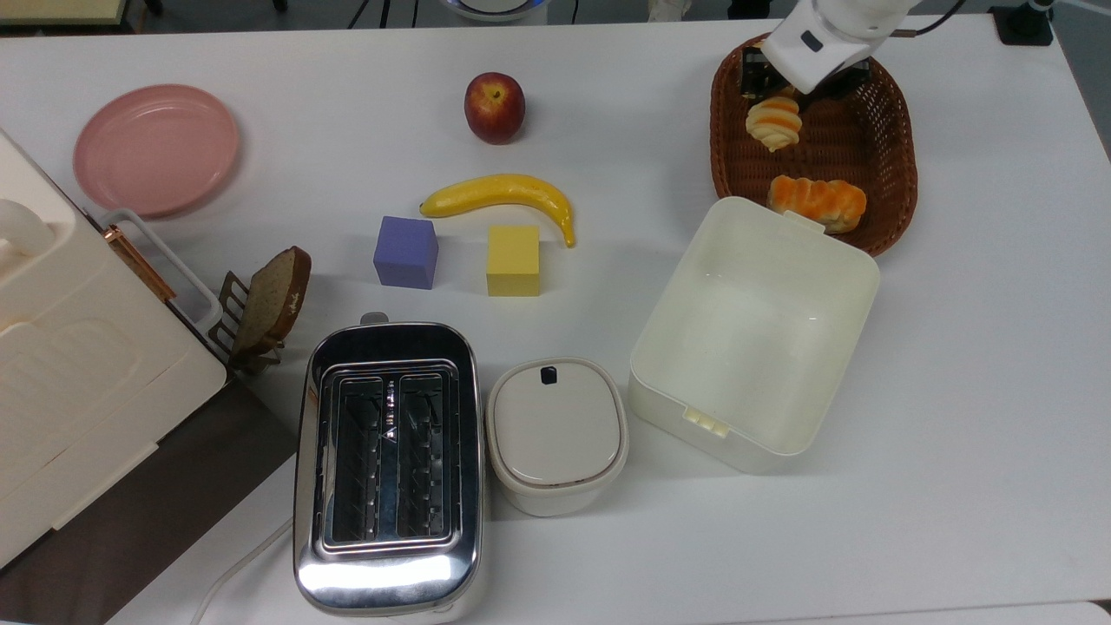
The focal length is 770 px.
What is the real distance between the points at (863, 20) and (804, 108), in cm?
23.5
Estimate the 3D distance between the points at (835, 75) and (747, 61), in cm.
9.3
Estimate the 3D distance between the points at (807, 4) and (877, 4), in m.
0.076
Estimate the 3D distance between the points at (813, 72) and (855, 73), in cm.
15.7
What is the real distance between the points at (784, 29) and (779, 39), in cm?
0.9
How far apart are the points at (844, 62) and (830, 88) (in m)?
0.168
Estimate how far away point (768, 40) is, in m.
0.715
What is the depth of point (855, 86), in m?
0.845
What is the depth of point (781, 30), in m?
0.711
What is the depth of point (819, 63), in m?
0.707
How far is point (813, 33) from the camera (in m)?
0.720
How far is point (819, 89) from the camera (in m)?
0.849
